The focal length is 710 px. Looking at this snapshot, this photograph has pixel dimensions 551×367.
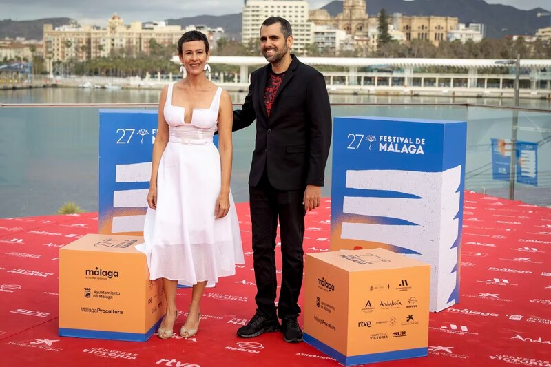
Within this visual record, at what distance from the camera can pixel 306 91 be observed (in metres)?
2.72

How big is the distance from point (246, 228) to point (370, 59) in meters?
63.5

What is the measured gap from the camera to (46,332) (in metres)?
2.88

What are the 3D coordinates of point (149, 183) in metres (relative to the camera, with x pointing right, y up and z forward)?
(-0.66, 0.00, 3.72)

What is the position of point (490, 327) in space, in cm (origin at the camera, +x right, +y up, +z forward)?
(92, -62, 306)

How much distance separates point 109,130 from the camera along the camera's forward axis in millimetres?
3615

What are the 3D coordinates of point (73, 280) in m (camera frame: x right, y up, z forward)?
(-0.79, -0.38, 2.80)

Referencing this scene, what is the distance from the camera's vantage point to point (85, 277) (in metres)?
2.79

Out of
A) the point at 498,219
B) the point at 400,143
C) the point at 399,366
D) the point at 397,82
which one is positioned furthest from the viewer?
the point at 397,82

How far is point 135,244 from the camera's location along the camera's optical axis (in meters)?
2.87

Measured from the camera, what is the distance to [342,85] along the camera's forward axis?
64250mm

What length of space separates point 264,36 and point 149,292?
1.09 m

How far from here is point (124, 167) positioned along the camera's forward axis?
144 inches

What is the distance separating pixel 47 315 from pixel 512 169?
17.7 feet

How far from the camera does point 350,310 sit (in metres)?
2.52

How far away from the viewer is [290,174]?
278 centimetres

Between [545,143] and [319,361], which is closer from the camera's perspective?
[319,361]

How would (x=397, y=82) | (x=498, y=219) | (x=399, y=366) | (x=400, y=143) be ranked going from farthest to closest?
1. (x=397, y=82)
2. (x=498, y=219)
3. (x=400, y=143)
4. (x=399, y=366)

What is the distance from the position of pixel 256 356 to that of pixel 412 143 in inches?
49.7

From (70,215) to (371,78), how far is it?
67233 millimetres

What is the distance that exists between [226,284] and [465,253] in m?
1.74

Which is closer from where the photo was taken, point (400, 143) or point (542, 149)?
point (400, 143)

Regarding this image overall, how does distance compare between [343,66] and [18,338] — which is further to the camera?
[343,66]
